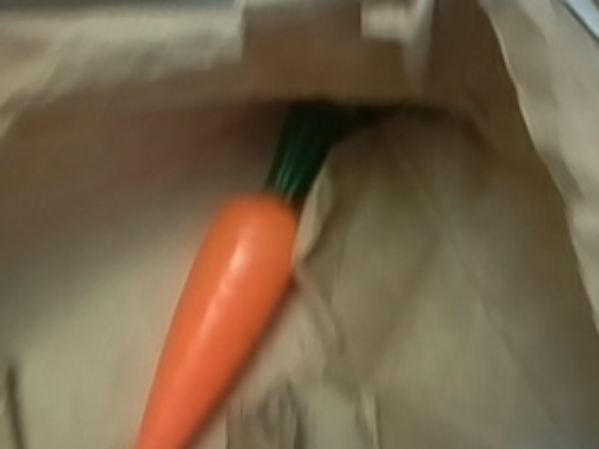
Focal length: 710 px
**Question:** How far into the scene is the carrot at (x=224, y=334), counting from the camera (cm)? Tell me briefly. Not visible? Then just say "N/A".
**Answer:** Maybe 20.8cm.

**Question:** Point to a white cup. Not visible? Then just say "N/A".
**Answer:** N/A

